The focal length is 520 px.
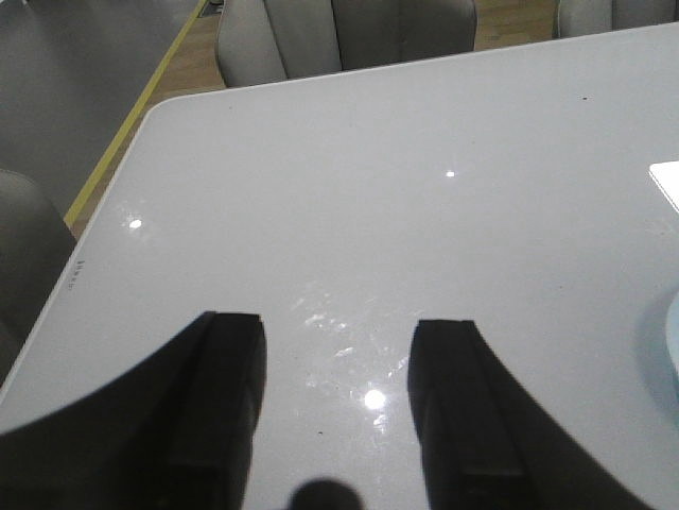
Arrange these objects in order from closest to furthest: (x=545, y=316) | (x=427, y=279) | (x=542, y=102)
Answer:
1. (x=545, y=316)
2. (x=427, y=279)
3. (x=542, y=102)

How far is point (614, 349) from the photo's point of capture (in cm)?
40.1

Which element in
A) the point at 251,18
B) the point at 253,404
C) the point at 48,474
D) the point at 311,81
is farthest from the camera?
the point at 251,18

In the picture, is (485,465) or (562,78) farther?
(562,78)

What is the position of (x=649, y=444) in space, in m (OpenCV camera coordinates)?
(0.204, 0.141, 0.346)

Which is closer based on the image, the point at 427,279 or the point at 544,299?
the point at 544,299

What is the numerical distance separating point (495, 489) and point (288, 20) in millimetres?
1051

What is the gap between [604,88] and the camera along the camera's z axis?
670 mm

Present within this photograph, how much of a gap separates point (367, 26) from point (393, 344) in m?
0.787

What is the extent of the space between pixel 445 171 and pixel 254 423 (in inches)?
20.75

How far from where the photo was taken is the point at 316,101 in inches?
30.48

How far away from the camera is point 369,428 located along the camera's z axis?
0.385 meters

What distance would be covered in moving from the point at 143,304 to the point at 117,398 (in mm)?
474

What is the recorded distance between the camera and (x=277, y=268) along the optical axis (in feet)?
1.734

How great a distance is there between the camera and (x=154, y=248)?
0.585 meters

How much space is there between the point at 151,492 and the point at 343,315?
0.398 meters

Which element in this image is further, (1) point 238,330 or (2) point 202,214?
(2) point 202,214

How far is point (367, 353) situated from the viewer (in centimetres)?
43.4

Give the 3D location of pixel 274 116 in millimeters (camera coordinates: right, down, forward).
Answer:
(-97, -168, 763)

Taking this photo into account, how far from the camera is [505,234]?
1.673ft

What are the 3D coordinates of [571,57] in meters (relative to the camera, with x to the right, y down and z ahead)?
(0.325, -0.244, 0.740)

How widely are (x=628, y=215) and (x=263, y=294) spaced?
35.8 centimetres

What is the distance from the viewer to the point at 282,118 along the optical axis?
2.472ft
